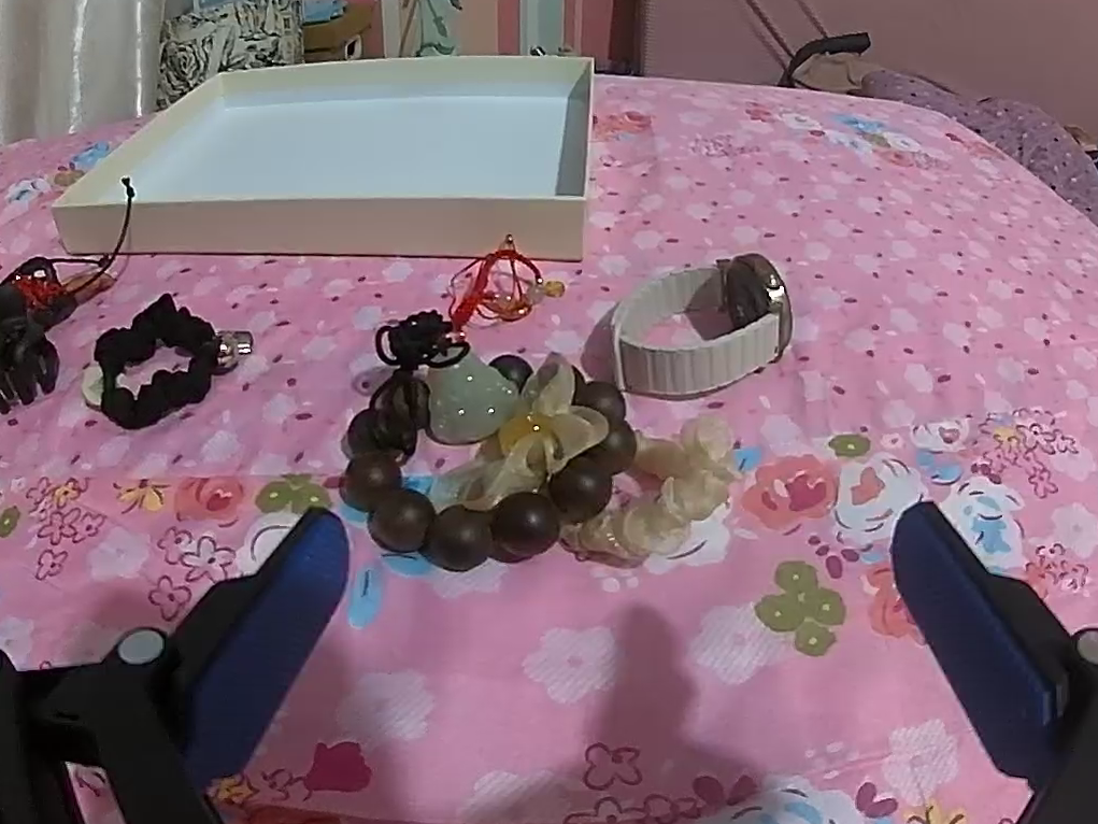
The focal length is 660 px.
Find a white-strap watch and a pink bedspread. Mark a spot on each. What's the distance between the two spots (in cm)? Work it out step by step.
White-strap watch: at (750, 289), depth ≈ 26.4 cm
Pink bedspread: at (564, 780), depth ≈ 13.3 cm
Offset across the image ≈ 14.1 cm
Depth offset = 26.4 - 13.3 = 13.1 cm
Straight-line distance = √(offset across the image² + depth offset²) = √(14.1² + 13.1²) = 19.2 cm
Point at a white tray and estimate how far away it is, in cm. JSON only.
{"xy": [390, 158], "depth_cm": 40.9}
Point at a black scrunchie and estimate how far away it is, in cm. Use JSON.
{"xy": [164, 323], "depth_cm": 24.4}
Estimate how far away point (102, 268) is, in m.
0.277
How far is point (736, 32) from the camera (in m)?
1.207
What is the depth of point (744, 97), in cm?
51.8
